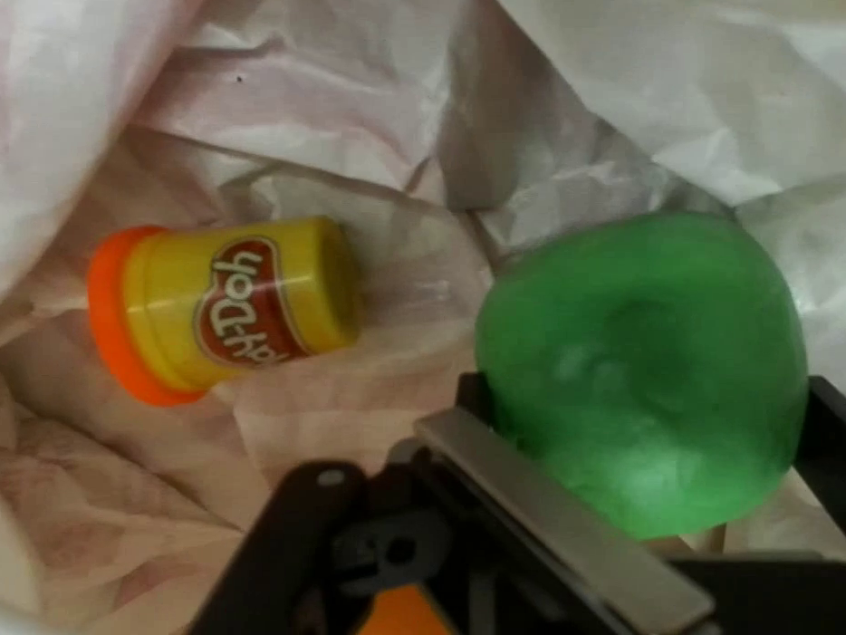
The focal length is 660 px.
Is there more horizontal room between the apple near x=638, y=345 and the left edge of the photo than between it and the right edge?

yes

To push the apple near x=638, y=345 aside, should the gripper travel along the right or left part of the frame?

right

